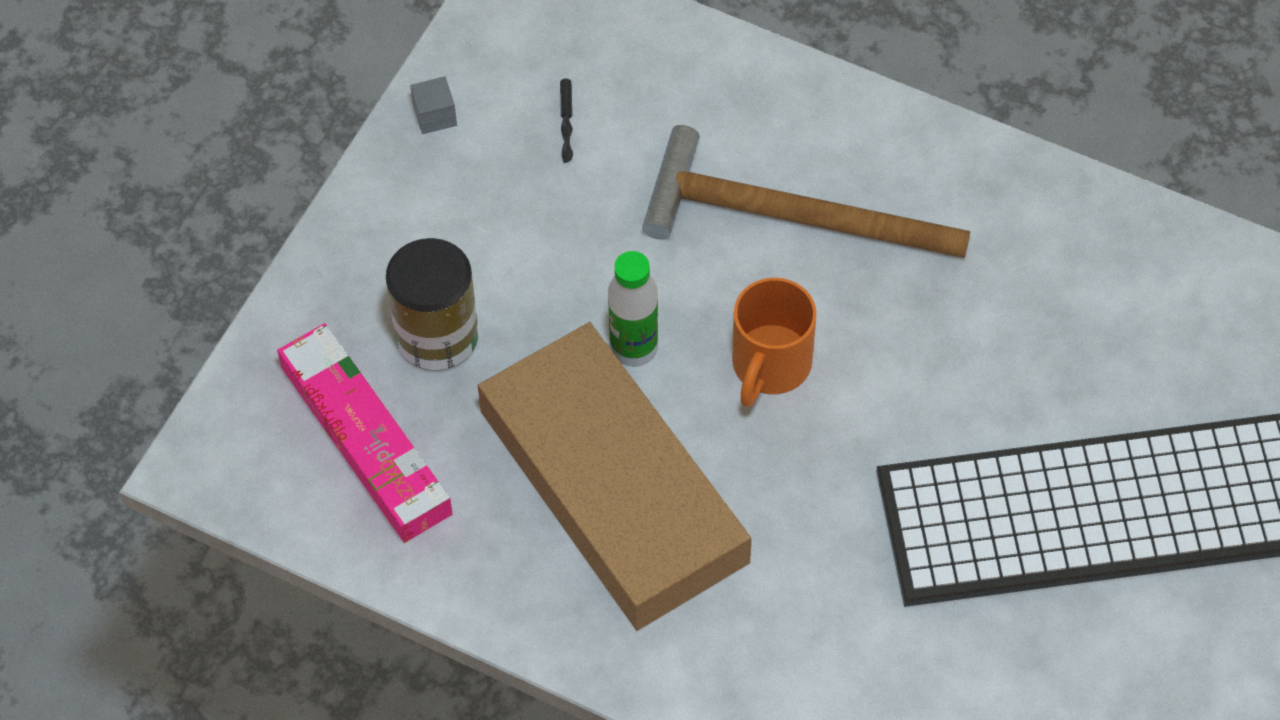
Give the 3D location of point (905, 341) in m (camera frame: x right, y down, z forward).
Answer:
(0.236, -0.016, 2.509)

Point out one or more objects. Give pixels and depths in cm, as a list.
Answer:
- bottle [633,310]: 241.6 cm
- mug [772,337]: 250.8 cm

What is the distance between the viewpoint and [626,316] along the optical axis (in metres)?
2.425

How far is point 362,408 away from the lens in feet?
8.014

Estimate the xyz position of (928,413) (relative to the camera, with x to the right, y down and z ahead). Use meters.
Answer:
(0.252, 0.047, 2.473)

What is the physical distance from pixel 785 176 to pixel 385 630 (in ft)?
2.639

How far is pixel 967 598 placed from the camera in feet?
7.817

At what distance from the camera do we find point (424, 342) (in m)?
2.453

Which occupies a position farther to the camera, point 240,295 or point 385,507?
point 240,295

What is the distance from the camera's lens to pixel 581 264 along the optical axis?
2553 mm

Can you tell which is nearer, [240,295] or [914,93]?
[914,93]

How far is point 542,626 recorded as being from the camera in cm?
237.6

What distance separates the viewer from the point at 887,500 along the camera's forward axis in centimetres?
241.6

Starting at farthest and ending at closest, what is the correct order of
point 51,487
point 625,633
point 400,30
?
point 400,30 > point 51,487 > point 625,633

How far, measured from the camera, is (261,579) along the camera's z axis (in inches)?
123.56

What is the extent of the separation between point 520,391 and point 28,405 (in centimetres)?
101.8

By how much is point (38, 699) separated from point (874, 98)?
1150 millimetres

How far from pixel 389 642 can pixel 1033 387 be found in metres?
0.919
